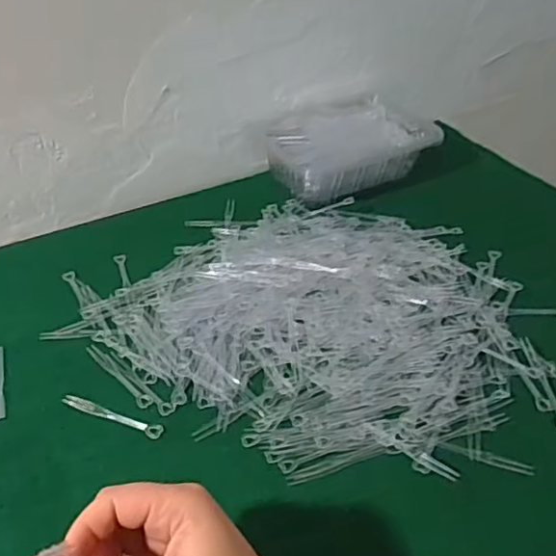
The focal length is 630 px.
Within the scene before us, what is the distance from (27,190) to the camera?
0.622 meters

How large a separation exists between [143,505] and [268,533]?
13.3 centimetres

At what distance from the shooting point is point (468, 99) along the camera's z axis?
0.884 metres

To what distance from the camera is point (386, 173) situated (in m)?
0.703

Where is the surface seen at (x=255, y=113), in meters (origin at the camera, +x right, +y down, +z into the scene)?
(-0.026, -0.179, 0.716)

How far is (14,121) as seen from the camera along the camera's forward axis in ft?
1.897

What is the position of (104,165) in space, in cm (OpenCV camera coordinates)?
(-17.9, -11.6, 64.9)

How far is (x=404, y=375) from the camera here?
1.624ft

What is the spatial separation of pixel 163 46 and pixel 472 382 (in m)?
0.417

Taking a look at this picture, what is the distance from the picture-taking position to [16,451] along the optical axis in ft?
1.417

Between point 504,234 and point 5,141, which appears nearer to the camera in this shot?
point 5,141

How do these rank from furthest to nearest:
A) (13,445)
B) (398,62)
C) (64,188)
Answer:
(398,62) > (64,188) > (13,445)

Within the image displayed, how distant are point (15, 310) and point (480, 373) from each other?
1.311 feet

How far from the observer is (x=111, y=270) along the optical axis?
1.964 ft

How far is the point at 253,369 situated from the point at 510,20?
573 millimetres

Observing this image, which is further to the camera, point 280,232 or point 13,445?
point 280,232

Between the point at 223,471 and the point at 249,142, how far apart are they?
0.415m

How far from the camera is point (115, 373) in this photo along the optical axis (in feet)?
1.618

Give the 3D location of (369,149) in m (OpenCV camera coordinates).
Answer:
(0.090, -0.126, 0.662)

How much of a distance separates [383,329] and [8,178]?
1.258 feet

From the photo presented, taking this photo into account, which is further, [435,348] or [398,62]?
[398,62]

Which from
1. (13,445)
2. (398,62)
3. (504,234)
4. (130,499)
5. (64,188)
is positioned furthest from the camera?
(398,62)

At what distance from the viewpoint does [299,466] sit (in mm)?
431
